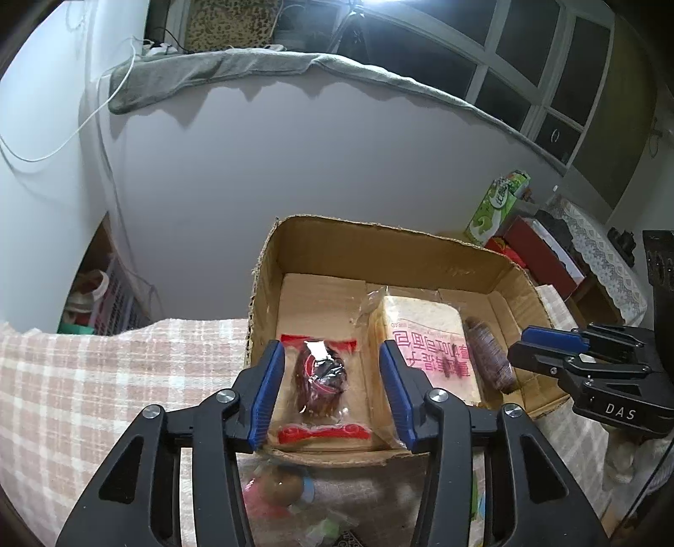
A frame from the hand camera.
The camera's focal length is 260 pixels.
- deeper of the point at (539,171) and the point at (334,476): The point at (539,171).
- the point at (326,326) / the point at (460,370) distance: 111 millimetres.
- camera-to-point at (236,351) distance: 183 millimetres.
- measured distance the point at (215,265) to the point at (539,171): 1183 millimetres.
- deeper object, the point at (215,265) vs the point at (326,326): The point at (215,265).
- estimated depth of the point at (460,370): 167 millimetres.
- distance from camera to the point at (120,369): 142 millimetres.
